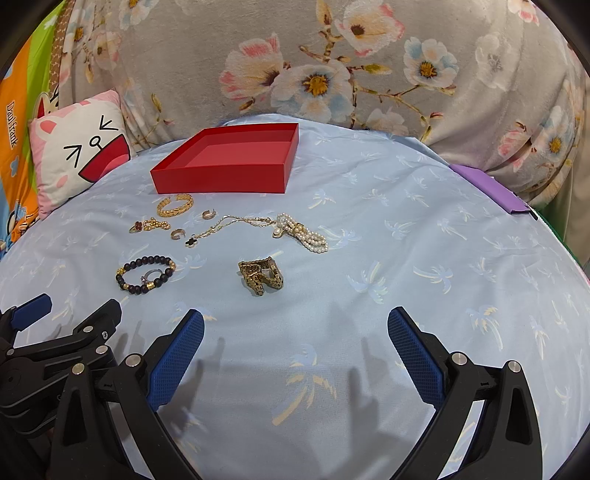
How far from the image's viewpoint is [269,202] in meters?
0.32

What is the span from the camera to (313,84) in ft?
1.57

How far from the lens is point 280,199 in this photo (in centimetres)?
32.5

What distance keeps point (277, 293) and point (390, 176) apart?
1.127 feet

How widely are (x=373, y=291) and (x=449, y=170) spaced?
0.52 metres

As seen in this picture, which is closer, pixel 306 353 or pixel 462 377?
pixel 462 377

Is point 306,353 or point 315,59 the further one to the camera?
point 315,59

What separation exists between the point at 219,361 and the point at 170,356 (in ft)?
0.25

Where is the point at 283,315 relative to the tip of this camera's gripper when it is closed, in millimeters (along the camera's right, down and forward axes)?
(-12, 16, 44)

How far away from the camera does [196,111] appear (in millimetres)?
538

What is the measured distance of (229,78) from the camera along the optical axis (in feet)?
1.53

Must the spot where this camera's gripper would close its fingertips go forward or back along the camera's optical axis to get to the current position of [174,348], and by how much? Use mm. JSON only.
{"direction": "back", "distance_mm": 52}

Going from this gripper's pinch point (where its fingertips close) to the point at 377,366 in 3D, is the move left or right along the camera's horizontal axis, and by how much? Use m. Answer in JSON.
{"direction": "right", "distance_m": 0.055}

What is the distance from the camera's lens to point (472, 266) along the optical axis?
0.706ft

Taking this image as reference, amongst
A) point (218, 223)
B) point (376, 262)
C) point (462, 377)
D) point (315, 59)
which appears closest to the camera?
point (462, 377)

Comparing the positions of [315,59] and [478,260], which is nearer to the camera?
[478,260]

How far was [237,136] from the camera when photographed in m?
0.50

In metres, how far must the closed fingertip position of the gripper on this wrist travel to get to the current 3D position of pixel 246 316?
0.06

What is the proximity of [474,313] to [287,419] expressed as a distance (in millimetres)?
187

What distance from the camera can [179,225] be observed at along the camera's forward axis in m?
0.27

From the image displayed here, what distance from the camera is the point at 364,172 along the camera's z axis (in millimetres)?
407

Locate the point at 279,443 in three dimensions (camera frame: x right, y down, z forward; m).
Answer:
(-0.010, 0.113, 0.097)

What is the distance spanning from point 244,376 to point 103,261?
233 mm

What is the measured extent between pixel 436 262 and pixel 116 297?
0.34 metres

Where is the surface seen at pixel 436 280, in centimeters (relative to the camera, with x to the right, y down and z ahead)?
(14.3, 3.3, 20.0)

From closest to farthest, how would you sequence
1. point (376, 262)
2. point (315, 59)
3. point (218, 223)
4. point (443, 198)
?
1. point (376, 262)
2. point (218, 223)
3. point (443, 198)
4. point (315, 59)

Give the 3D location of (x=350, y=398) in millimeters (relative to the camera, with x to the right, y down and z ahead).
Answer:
(34, 95, 120)
